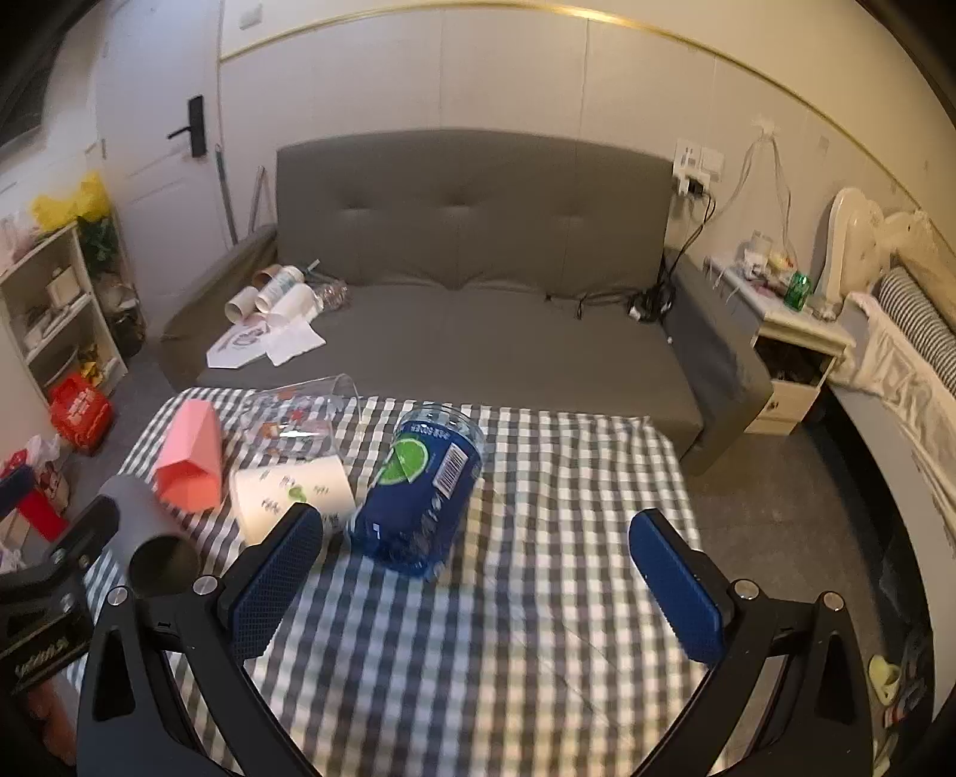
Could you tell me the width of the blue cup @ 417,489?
Roughly 6.0 centimeters.
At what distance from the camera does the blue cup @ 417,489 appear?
The blue cup @ 417,489 sits about 21.5 centimeters away.
